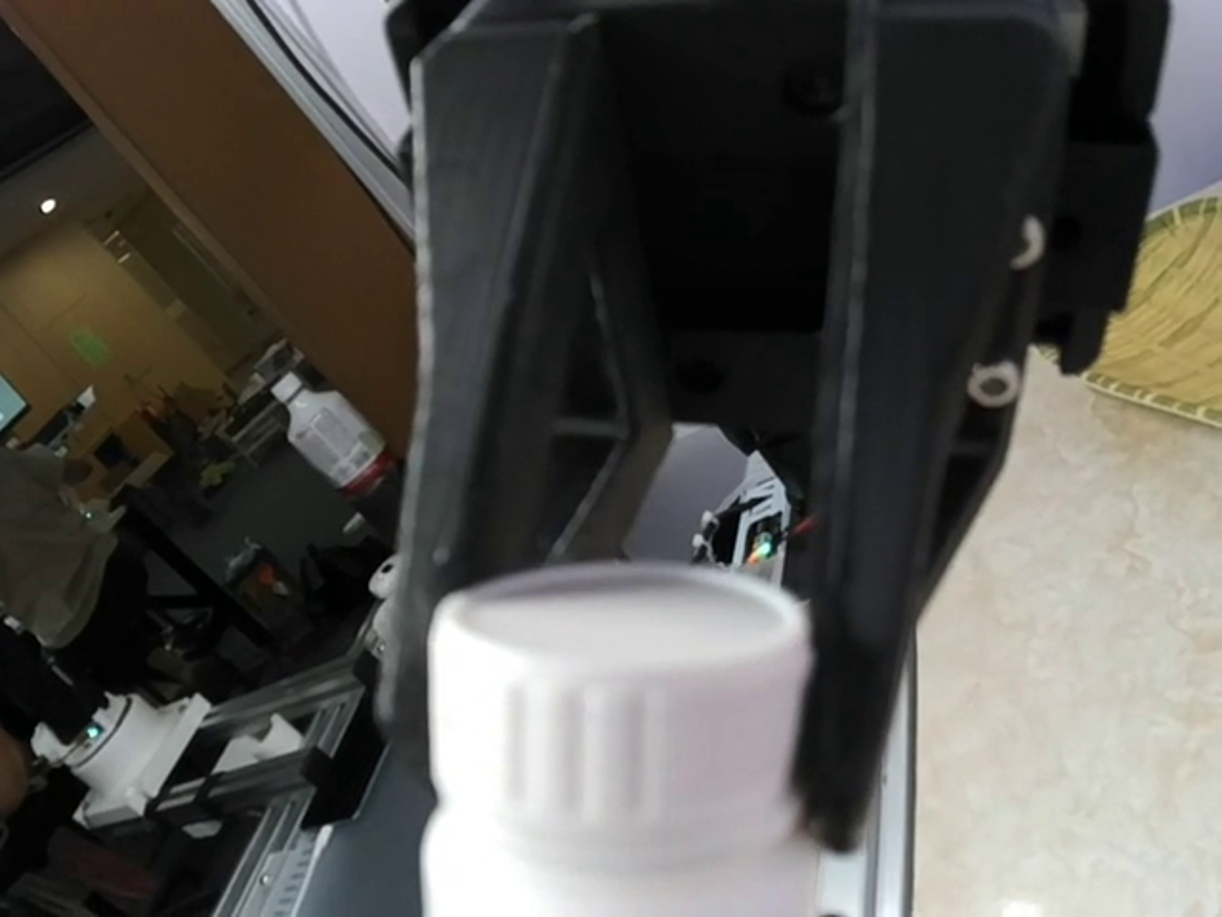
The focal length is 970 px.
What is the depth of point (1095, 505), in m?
0.476
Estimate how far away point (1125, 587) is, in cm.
42.4
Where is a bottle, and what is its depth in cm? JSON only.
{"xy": [617, 702], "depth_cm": 6.0}
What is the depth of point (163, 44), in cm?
133.8
